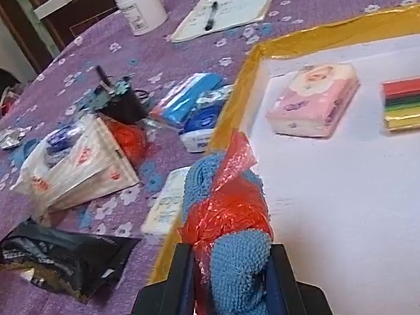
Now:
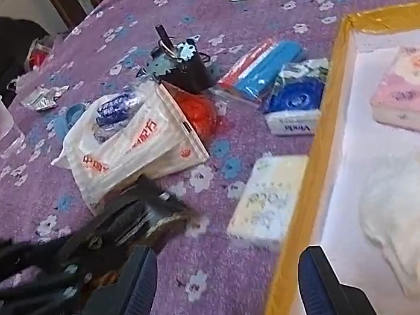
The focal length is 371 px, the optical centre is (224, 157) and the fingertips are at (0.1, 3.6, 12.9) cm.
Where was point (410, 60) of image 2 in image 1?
[305, 76]
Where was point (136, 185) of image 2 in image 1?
[78, 204]
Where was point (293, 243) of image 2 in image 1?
[174, 232]
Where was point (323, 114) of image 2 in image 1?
[218, 129]
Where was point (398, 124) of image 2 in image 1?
[291, 133]
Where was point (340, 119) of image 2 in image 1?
[239, 133]
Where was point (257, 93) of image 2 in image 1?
[179, 119]
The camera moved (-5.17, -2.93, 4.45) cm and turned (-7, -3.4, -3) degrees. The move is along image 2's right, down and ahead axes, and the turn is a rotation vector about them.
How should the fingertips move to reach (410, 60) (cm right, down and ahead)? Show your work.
Same point in image 1: (305, 76)
Lens distortion: too large to triangulate
Depth: about 26.1 cm
Right of the camera: about 14.8 cm
Down from the camera: about -7.8 cm
Offset = (right, down, depth) - fingertips = (14.8, -7.8, 26.1) - (0.1, 3.6, 12.9) = (14.7, -11.4, 13.2) cm
Between the fingers? no
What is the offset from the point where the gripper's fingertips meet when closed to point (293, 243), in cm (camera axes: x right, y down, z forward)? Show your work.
Same point in image 1: (174, 232)
Lens distortion: small
Corrected for the turn = (174, 232) rotated by (7, 3.4, 3) degrees = (194, 183)
Shift in x = 194 - 293 = -99 px
Pixels from centre = 194 - 224 = -30 px
Depth = (focal length * move right - pixels from centre * move ahead) / shift = (371 * (-5.17) - (-30) * 4.45) / (-99) = (-1918.07 - (-133.5)) / (-99) = -1784.57 / (-99) = 18.0 cm
Right of the camera: about 3.5 cm
Down from the camera: about 4.3 cm
Offset = (right, down, depth) - fingertips = (3.5, 4.3, 18.0) - (0.1, 3.6, 12.9) = (3.4, 0.7, 5.1) cm
Between the fingers? no
